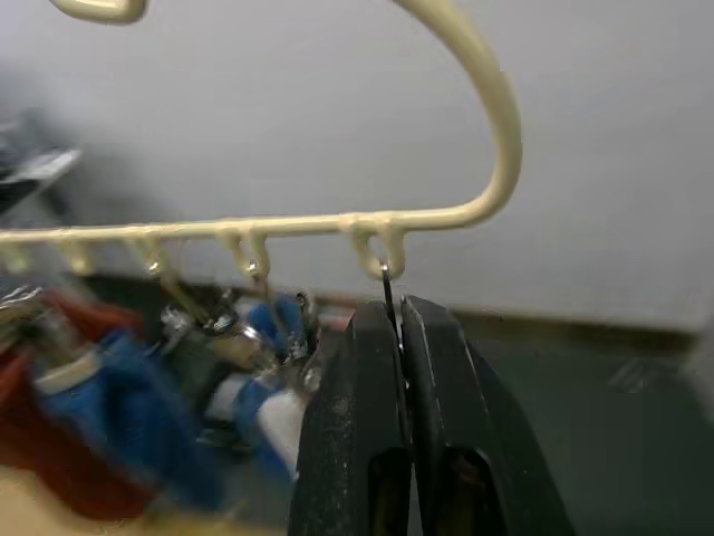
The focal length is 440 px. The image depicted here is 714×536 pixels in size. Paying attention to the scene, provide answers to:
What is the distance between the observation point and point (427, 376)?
0.229ft

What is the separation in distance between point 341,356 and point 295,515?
26mm

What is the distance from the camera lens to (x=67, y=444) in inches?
10.36

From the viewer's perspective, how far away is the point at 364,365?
0.232 feet

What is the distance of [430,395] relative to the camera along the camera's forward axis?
0.067m

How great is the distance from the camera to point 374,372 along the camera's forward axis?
7.0 centimetres

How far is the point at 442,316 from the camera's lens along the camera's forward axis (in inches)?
3.35

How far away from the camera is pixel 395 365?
7.1cm

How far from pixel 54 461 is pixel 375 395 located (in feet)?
0.934

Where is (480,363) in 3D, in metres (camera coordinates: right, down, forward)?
(0.021, 0.017, 0.074)

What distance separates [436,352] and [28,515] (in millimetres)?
405

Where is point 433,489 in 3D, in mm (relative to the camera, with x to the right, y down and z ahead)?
(11, 32, 62)

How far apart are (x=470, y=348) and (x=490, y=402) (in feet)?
0.039

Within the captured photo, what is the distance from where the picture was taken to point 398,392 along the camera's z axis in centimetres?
6.7

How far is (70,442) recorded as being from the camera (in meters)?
0.264

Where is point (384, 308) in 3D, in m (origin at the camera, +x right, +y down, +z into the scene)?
(0.006, 0.009, 0.092)
